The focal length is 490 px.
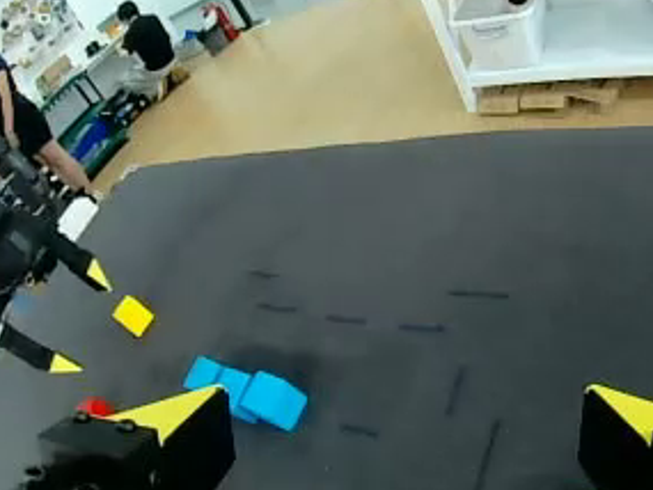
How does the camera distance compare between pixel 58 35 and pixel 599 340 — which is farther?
pixel 58 35

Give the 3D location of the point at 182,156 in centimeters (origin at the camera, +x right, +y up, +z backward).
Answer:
(-88.9, 51.8, -282.6)

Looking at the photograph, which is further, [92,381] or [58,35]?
[58,35]

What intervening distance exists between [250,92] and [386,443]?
291.3cm

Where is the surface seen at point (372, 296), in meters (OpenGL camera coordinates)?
(0.036, -0.041, -0.383)

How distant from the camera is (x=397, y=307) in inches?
14.29

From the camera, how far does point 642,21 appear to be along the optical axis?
1270 mm

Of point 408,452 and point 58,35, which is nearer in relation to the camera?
point 408,452

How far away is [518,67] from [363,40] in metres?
1.423

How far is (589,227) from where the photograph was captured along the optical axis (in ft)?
1.028

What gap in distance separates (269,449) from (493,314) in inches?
7.53

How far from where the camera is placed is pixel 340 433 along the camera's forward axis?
0.317 metres

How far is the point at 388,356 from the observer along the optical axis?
13.34 inches

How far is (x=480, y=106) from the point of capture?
167.2cm

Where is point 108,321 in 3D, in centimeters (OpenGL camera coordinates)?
(-28.5, -9.9, -57.9)

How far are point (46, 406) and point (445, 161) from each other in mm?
579

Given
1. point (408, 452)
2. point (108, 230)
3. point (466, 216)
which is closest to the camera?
point (408, 452)

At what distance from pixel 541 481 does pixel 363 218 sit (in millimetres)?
285

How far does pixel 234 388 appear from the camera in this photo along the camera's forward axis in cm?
35.3

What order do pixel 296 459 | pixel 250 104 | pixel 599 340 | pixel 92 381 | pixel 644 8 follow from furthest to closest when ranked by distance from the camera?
pixel 250 104, pixel 644 8, pixel 92 381, pixel 296 459, pixel 599 340

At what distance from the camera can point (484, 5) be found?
4.657 ft

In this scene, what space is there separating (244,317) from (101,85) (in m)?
4.166

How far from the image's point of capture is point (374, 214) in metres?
0.447
